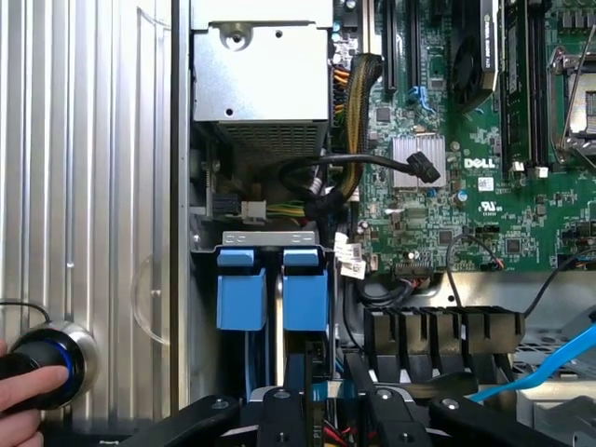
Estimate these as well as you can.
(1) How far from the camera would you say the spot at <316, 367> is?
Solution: 18 centimetres
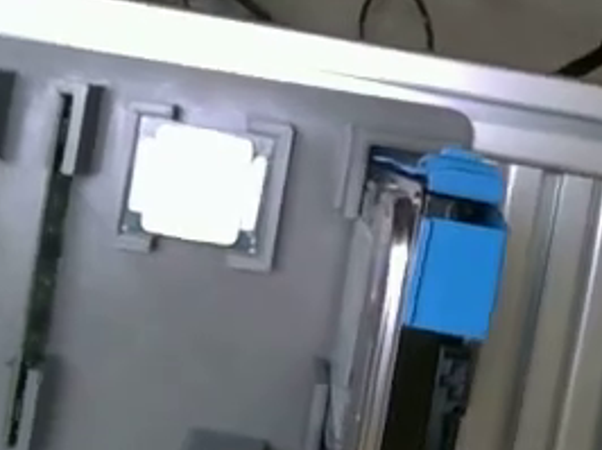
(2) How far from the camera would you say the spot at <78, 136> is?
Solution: 34 centimetres
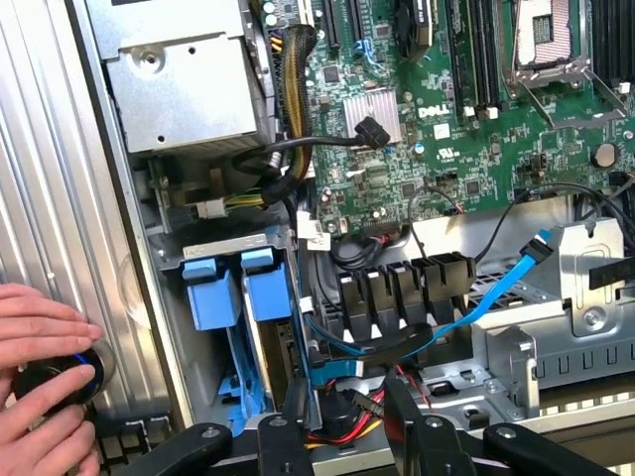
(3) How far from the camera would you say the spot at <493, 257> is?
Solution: 38 centimetres
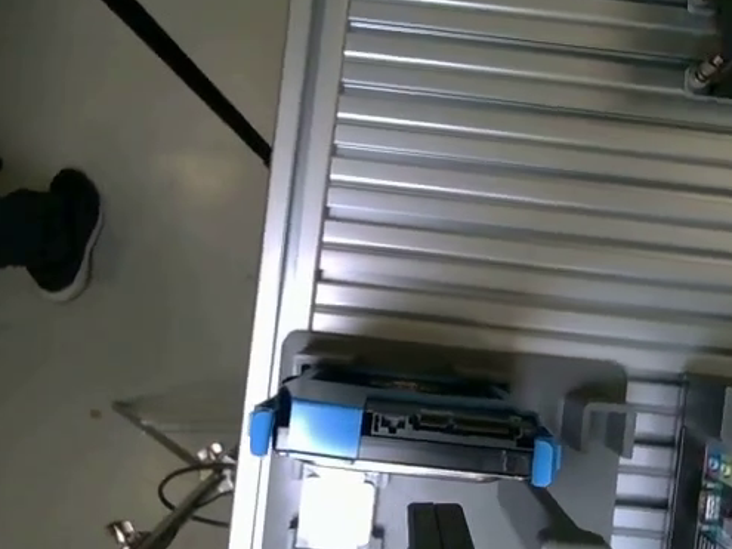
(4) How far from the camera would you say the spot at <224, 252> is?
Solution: 123 centimetres
